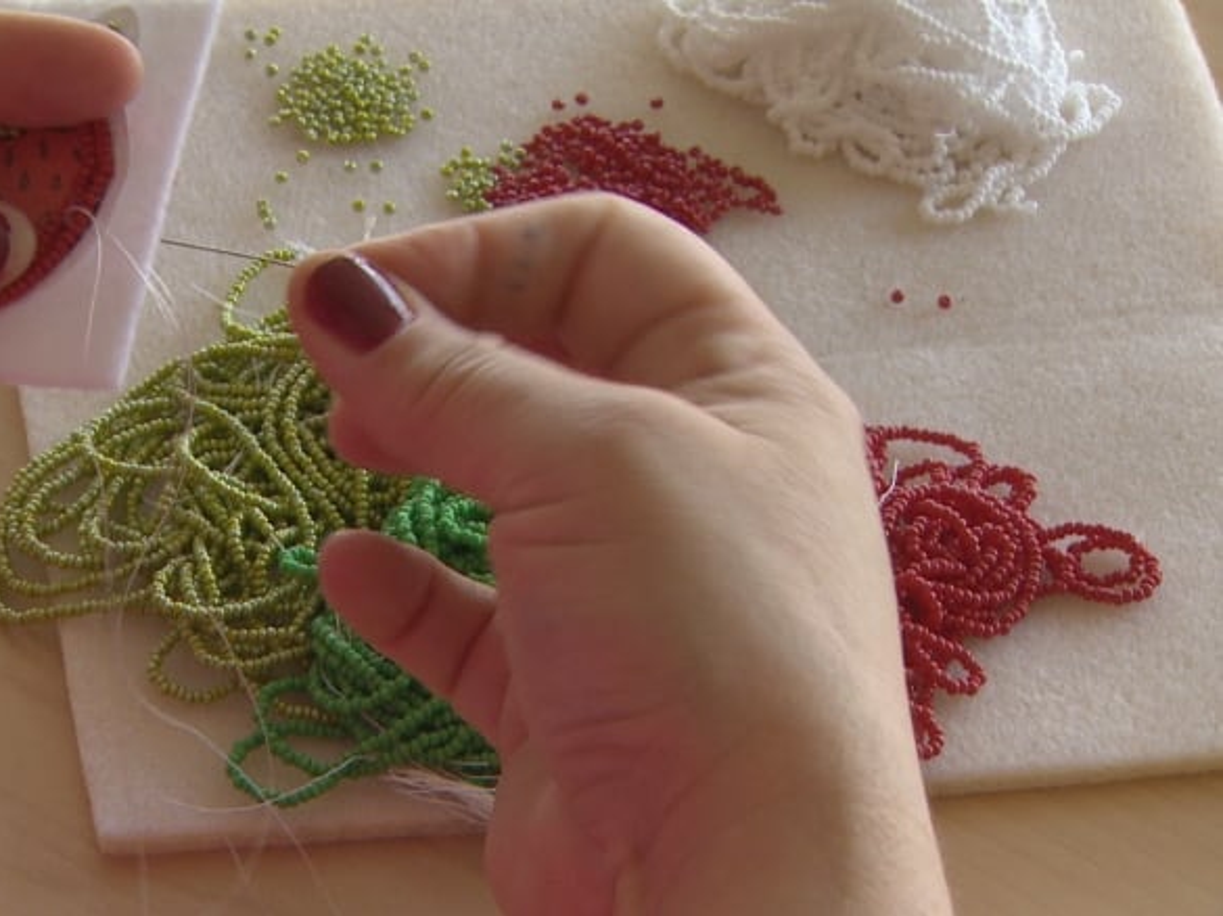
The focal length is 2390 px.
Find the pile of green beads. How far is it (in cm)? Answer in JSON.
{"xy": [193, 507], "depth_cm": 49.2}
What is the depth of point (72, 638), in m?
0.480
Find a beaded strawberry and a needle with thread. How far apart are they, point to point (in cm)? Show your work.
Beaded strawberry: pixel (17, 180), depth ~ 42.1 cm
Needle with thread: pixel (224, 252), depth ~ 50.8 cm
Gap in the image plane ~ 3.0 cm
Depth gap = 50.8 - 42.1 = 8.7 cm
Total distance = sqrt(gap in the image plane**2 + depth gap**2) = sqrt(3.0**2 + 8.7**2) = 9.2 cm
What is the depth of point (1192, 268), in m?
0.527
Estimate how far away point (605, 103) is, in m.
0.560
